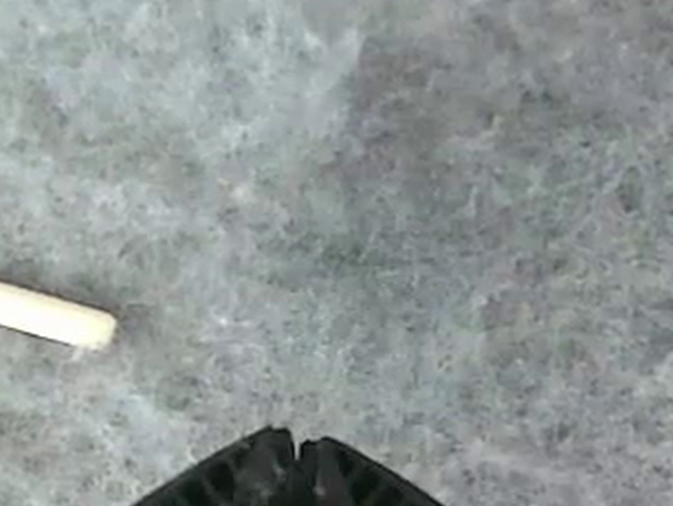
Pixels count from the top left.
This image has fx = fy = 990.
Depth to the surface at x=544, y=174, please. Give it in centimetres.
It's about 14 cm away.
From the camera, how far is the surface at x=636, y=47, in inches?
Its depth is about 5 in.
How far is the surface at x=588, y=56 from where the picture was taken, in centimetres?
About 13 cm from the camera.
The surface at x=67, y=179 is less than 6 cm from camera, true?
No
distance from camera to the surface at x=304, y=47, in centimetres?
It's about 14 cm away.
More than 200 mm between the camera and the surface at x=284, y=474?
No
